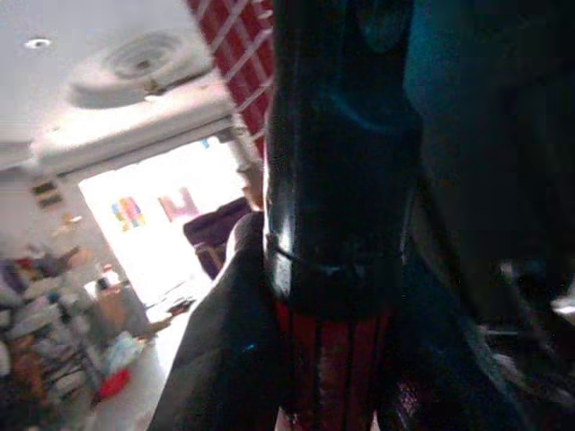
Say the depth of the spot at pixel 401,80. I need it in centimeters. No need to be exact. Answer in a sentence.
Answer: The depth of the spot at pixel 401,80 is 6 centimeters.
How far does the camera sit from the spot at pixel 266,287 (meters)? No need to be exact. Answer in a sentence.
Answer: The spot at pixel 266,287 has a depth from the camera of 0.06 meters.
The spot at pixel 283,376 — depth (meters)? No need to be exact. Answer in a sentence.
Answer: The spot at pixel 283,376 lies at roughly 0.06 meters from the camera.
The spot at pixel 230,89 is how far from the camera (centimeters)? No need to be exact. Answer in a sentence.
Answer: Along the camera's viewing axis, the spot at pixel 230,89 is 53 centimeters out.
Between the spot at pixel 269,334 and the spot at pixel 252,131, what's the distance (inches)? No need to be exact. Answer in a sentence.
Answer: A straight line from the spot at pixel 269,334 to the spot at pixel 252,131 would be 20 inches long.
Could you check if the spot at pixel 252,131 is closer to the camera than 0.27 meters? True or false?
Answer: False
